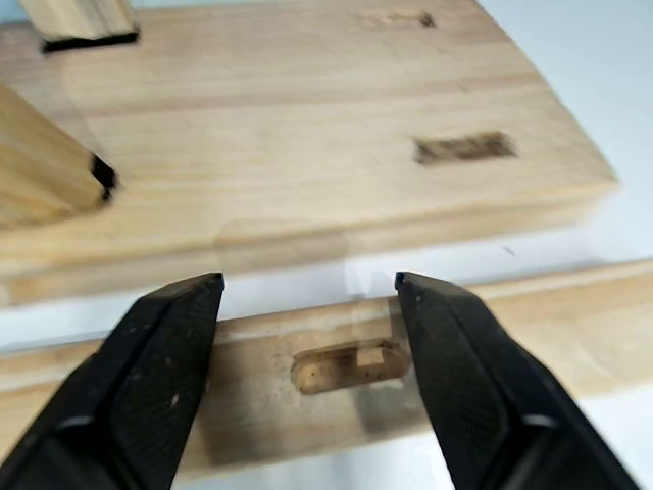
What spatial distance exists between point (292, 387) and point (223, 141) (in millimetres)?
101

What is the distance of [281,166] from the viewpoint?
0.12 m

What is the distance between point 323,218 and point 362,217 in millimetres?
14

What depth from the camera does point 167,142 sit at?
129 millimetres

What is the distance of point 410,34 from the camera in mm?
172

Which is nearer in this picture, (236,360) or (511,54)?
(236,360)

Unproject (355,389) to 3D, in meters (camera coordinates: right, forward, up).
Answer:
(0.010, 0.091, -0.037)

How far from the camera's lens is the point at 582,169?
0.13 meters

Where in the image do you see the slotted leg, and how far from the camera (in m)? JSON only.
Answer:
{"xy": [337, 368], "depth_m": 0.094}

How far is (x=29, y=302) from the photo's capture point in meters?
0.12

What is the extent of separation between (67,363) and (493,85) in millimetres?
207

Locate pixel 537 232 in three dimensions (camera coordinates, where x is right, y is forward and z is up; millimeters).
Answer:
(96, 137, 14)

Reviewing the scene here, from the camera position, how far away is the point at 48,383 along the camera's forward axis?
8.8 cm

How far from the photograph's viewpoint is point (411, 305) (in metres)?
0.08

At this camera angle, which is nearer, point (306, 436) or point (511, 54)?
point (306, 436)

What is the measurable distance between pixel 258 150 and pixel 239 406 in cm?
9.6

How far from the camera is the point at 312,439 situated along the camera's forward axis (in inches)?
3.35

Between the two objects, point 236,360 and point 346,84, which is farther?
point 346,84
